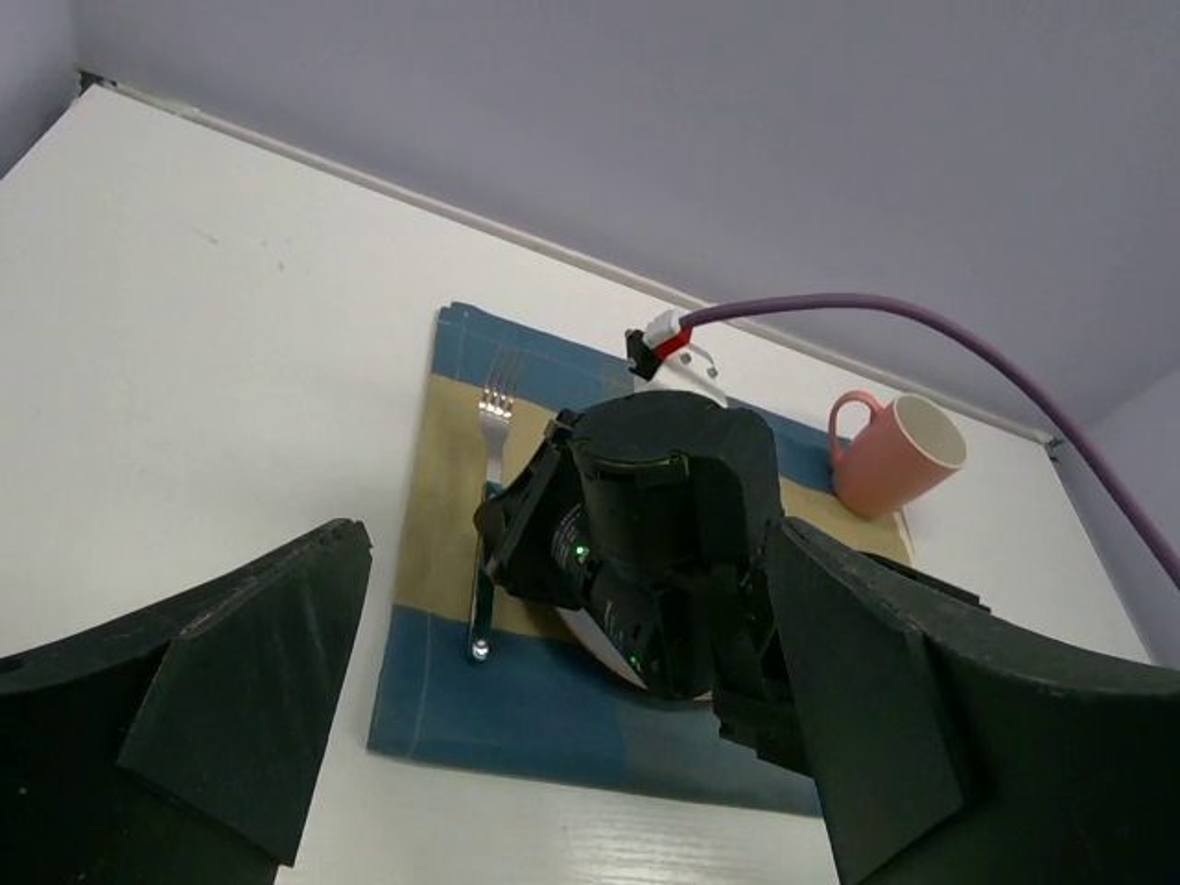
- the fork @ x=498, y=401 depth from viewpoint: 56 cm.
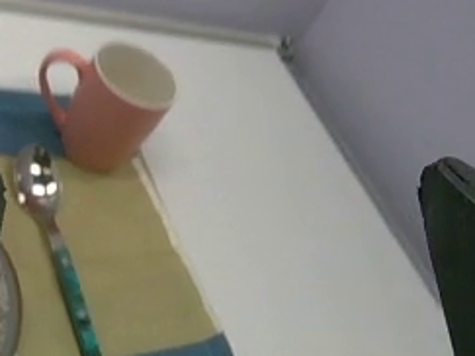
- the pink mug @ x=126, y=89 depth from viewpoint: 69 cm.
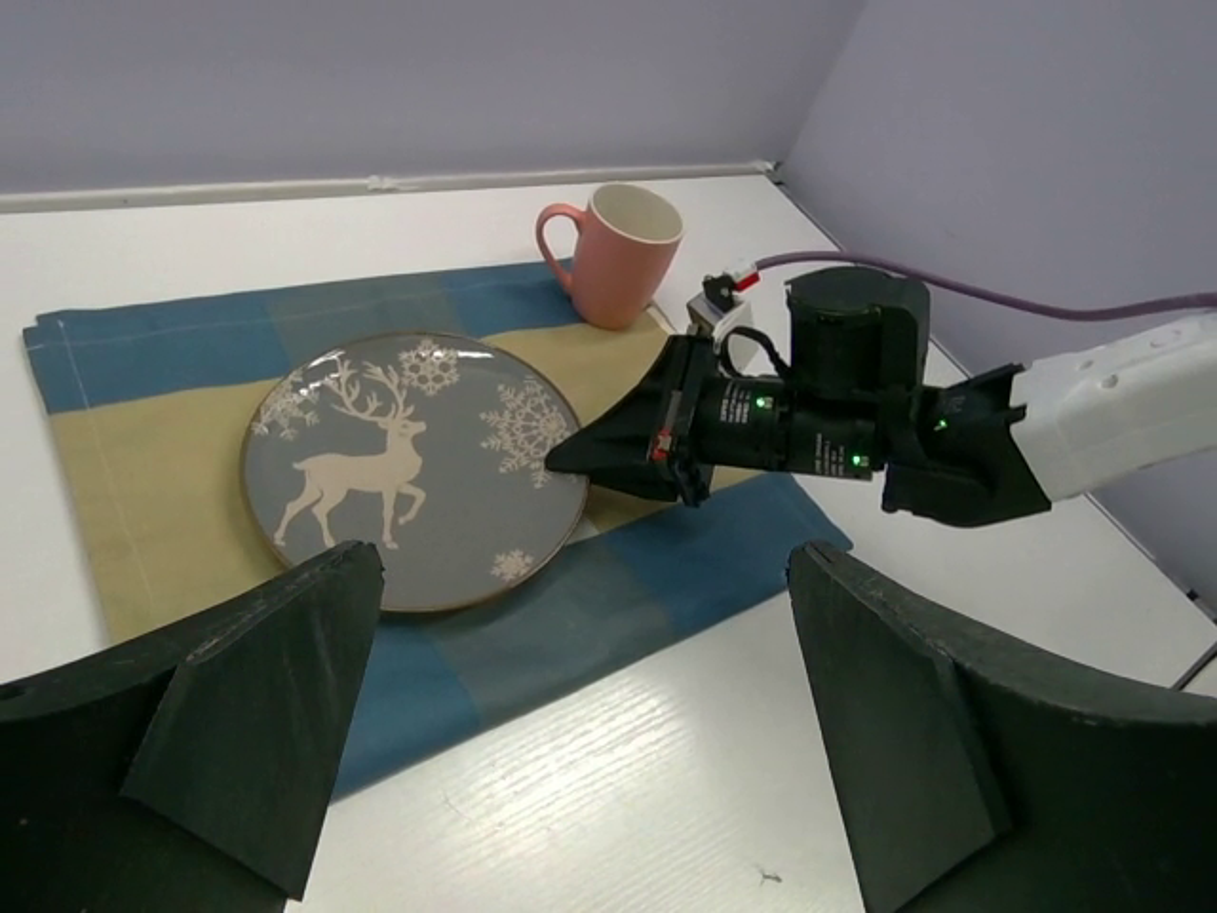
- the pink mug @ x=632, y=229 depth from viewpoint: 62 cm.
